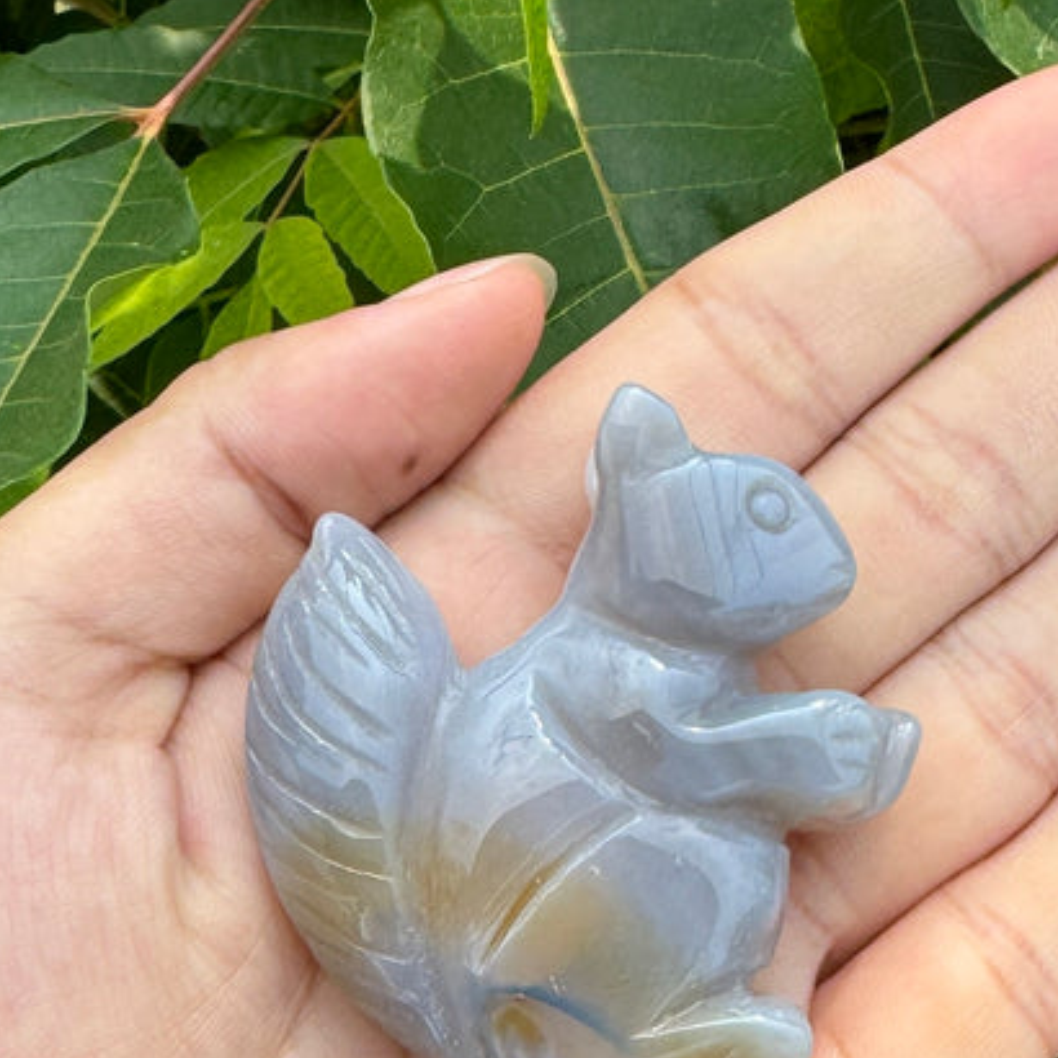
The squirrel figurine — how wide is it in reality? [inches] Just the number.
2.3
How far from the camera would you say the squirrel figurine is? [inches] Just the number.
12.7
